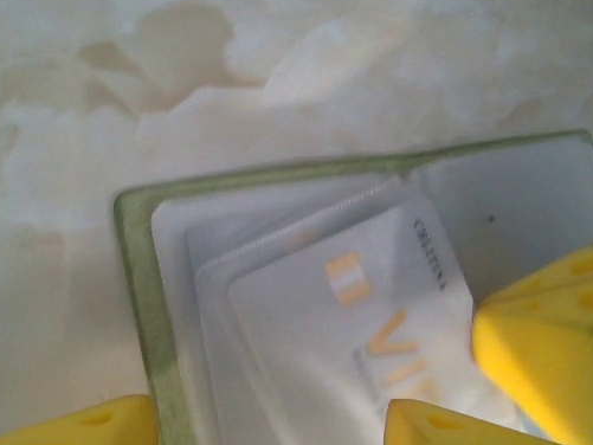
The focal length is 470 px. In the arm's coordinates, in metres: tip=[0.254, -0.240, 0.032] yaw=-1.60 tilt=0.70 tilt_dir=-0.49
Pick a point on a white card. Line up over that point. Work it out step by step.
White card: at (346, 318)
Where the gripper would land: (248, 409)
Error right in the image ≈ 0.023 m
Error up in the image ≈ 0.021 m
Image right, in the arm's axes = (cos(yaw), sin(yaw)) = (cos(-1.60), sin(-1.60)) = (-0.029, -1.000)
Image up, in the arm's axes = (-sin(yaw), cos(yaw)) = (1.000, -0.029)
Move = error right · image right + error up · image up = 0.023 · (-0.029, -1.000) + 0.021 · (1.000, -0.029) = (0.020, -0.024) m
New position = tip + move = (0.254, -0.240) + (0.020, -0.024) = (0.274, -0.264) m
Length of the move = √(0.020² + (-0.024)²) = 0.031 m
Lined up before the move (within 0.02 m)? 0.031 ≥ 0.02, so no
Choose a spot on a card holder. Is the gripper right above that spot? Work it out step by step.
Card holder: at (523, 200)
Where the gripper would land: (248, 409)
Error right in the image ≈ 0.090 m
Error up in the image ≈ 0.059 m
Image right, in the arm's axes = (cos(yaw), sin(yaw)) = (cos(-1.60), sin(-1.60)) = (-0.029, -1.000)
Image up, in the arm's axes = (-sin(yaw), cos(yaw)) = (1.000, -0.029)
Move = error right · image right + error up · image up = 0.090 · (-0.029, -1.000) + 0.059 · (1.000, -0.029) = (0.056, -0.092) m
New position = tip + move = (0.254, -0.240) + (0.056, -0.092) = (0.310, -0.332) m
Length of the move = √(0.056² + (-0.092)²) = 0.108 m
Lined up (within 0.02 m)? 0.108 ≥ 0.02, so no
